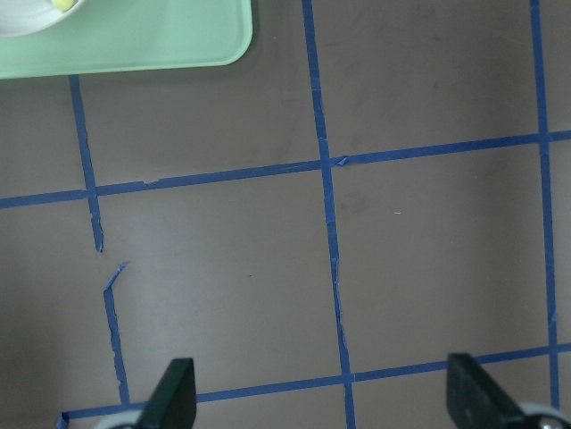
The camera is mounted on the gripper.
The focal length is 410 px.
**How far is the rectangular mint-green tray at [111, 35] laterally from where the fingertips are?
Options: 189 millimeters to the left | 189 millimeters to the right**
189 millimeters to the left

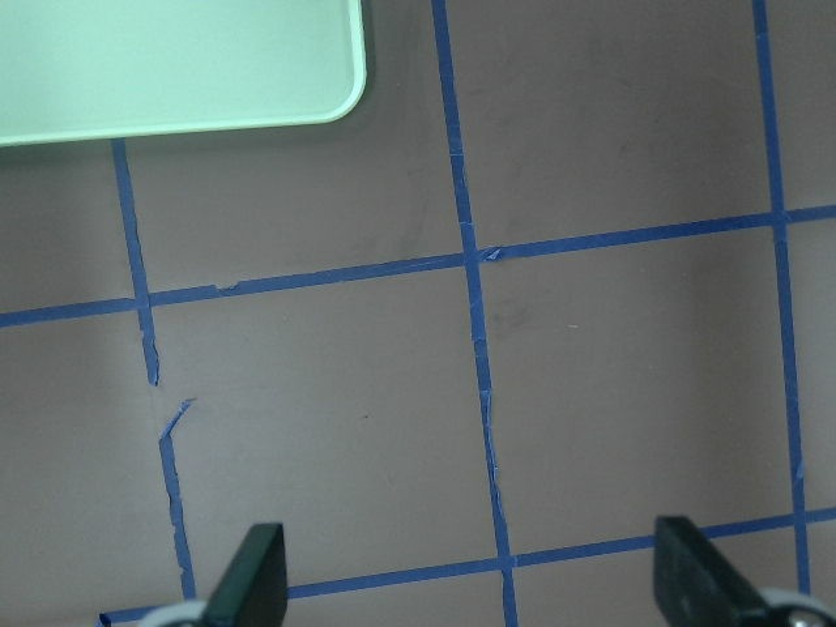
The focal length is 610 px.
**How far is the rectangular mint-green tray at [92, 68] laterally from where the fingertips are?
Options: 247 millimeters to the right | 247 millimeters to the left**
247 millimeters to the left

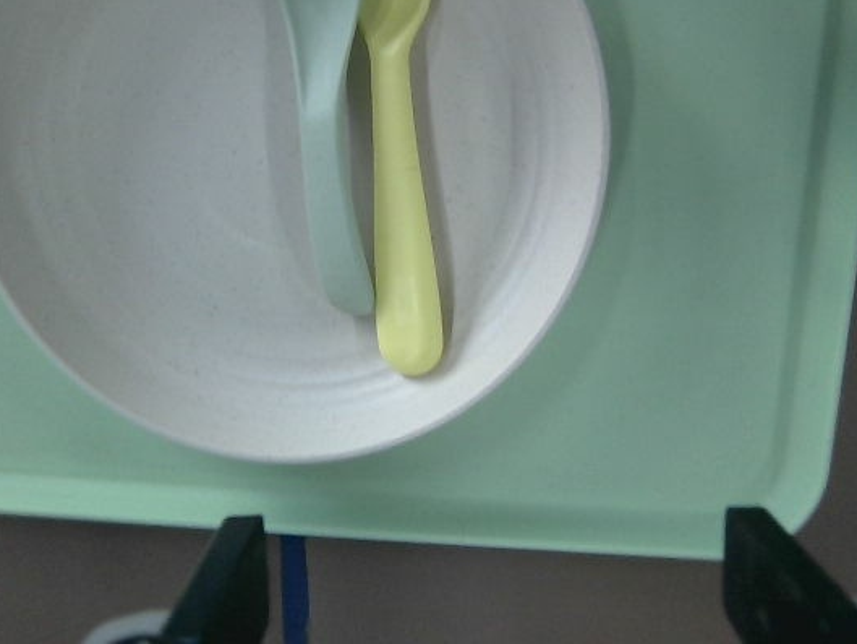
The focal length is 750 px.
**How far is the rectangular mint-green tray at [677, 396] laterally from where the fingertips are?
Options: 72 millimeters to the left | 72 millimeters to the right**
72 millimeters to the right

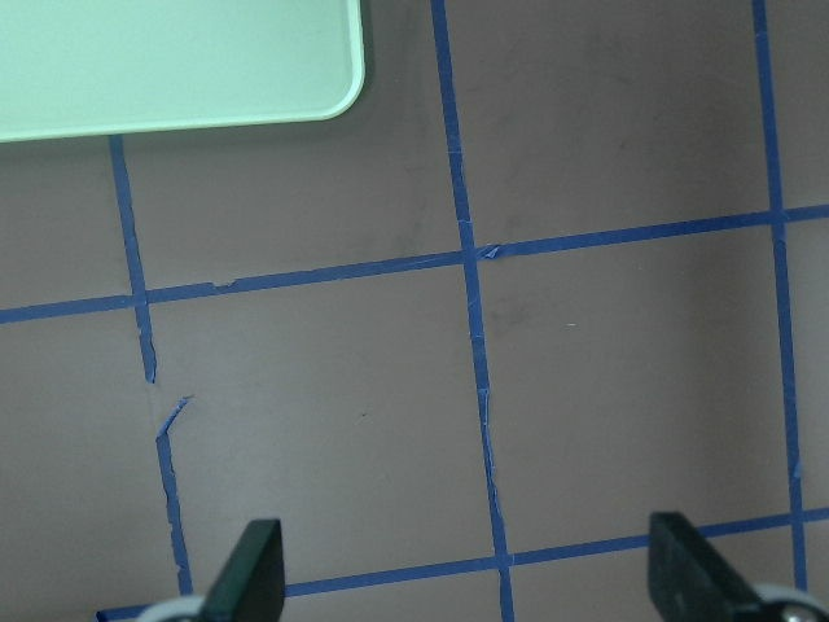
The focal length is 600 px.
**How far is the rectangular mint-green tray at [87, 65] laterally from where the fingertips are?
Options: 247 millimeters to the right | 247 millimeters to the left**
247 millimeters to the left

